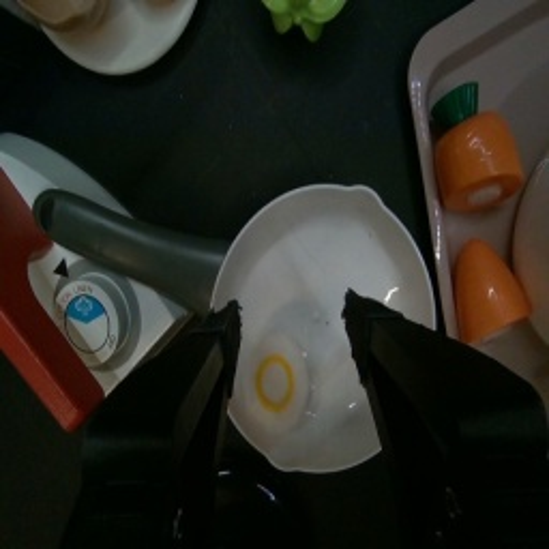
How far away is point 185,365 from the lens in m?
0.09

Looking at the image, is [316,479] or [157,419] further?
[316,479]

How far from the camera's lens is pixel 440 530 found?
8.0cm

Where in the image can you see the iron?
(35, 331)

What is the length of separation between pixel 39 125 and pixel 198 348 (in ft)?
0.71

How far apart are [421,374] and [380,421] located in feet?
0.12

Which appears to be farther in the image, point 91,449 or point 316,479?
point 316,479

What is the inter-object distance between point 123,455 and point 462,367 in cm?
7.9

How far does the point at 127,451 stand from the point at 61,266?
190mm

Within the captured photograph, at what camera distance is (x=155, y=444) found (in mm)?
70

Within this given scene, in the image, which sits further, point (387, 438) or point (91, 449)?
point (387, 438)

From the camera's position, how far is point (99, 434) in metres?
0.07

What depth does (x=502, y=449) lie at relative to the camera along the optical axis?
0.07 m

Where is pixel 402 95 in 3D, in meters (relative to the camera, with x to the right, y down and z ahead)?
(0.083, -0.087, 0.220)

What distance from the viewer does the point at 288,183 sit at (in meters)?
0.23

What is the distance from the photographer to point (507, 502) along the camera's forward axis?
65mm

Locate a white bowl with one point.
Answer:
(324, 254)

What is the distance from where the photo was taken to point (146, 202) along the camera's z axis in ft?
0.77

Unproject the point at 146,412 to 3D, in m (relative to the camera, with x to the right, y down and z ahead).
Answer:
(-0.029, 0.023, 0.074)
